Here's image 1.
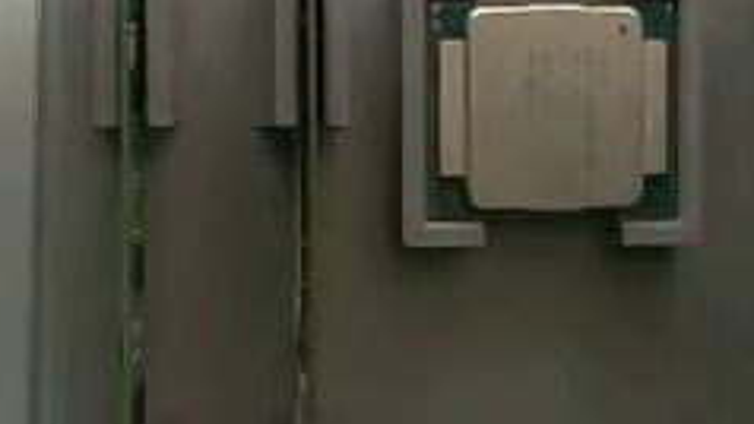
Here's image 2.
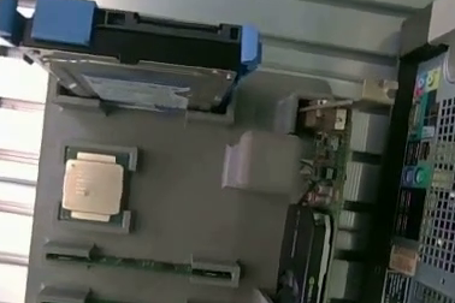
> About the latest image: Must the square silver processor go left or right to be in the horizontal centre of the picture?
right
